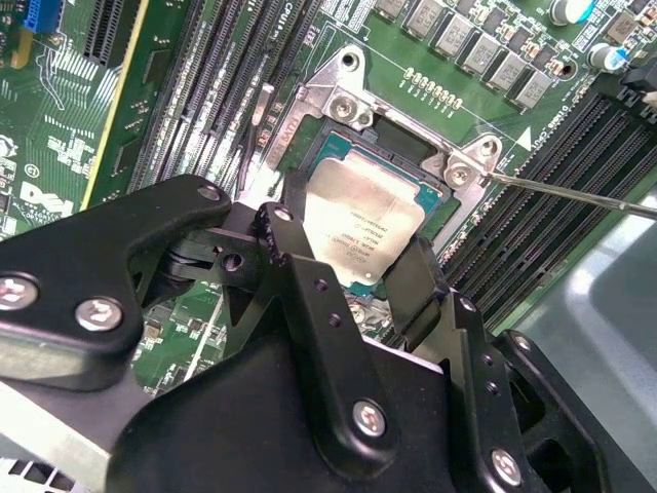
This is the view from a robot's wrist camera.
How far is the thin retention lever at x=575, y=196 to the surface at x=241, y=107?
A. 15 mm
B. 60 mm
C. 30 mm
D. 122 mm
D
Is the thin retention lever at x=575, y=196 further back in the scene than the surface at x=408, y=363?
A. No
B. Yes
B
What's the distance from my viewpoint to the surface at x=408, y=368?
A. 88 mm
B. 45 mm
A
Depth estimate for the surface at x=640, y=202, please.
A. 359 mm
B. 151 mm
C. 233 mm
B
I'm trying to figure out how much farther back the surface at x=40, y=87 is than the surface at x=331, y=321. Any idea?
A. 55 mm
B. 154 mm
C. 92 mm
A
Relative to the camera, is the surface at x=241, y=107 nearer than the surface at x=442, y=429?
A. No
B. Yes
A
How far do you reckon the surface at x=640, y=202 is from the surface at x=408, y=368?
A. 74 mm
B. 216 mm
C. 126 mm
C
Q: distance between the surface at x=40, y=87 and the surface at x=442, y=429?
A. 81 mm
B. 156 mm
C. 42 mm
D. 22 mm
B
